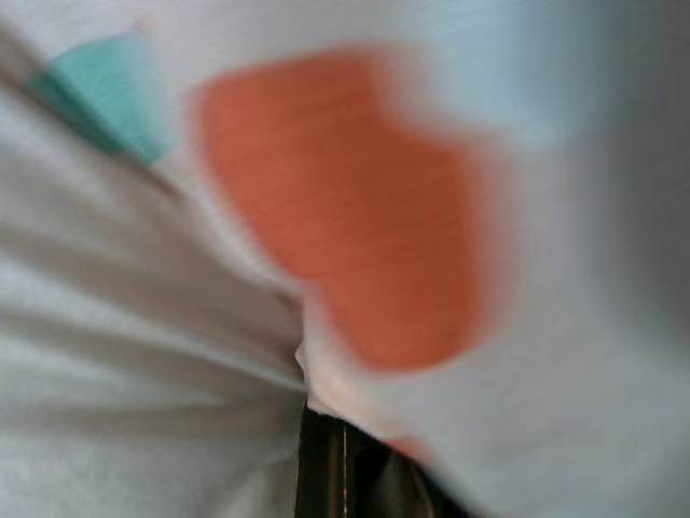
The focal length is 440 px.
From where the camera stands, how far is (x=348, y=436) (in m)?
0.068

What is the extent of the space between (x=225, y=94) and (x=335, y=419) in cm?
6.0

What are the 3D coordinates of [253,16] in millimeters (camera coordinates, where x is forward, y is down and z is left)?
(78, -42, 16)

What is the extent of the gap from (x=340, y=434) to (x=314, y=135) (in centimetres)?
5.1

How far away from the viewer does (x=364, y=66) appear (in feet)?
0.268

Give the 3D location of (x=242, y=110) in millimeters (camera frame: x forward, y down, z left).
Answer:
(78, -26, 18)

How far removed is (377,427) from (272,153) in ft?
0.164

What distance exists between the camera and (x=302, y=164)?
0.255 ft

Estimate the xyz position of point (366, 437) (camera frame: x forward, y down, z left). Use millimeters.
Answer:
(69, 29, -3)

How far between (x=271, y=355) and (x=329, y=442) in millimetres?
21

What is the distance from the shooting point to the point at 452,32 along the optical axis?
93mm

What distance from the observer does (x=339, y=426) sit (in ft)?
0.229

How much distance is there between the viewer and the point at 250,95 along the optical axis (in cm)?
7.7

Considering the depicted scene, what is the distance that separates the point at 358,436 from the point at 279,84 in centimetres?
6.1

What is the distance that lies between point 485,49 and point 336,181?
0.045 m

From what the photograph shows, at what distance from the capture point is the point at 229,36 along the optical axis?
0.078 m

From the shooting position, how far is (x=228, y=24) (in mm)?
77

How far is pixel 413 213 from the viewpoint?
8.0cm
